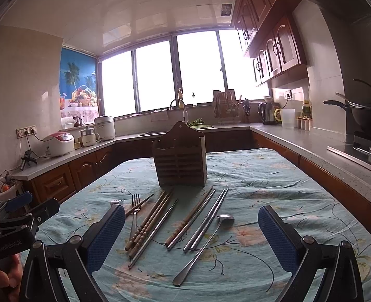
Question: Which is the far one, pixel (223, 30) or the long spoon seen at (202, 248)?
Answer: pixel (223, 30)

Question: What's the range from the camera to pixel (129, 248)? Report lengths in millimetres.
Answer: around 208 millimetres

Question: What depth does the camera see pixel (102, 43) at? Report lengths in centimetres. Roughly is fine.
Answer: around 162 centimetres

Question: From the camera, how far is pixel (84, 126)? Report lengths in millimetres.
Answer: around 1611 millimetres

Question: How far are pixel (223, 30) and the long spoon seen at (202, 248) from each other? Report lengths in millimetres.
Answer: around 2361 millimetres

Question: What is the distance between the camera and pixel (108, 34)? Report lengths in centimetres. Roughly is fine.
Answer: around 145 centimetres

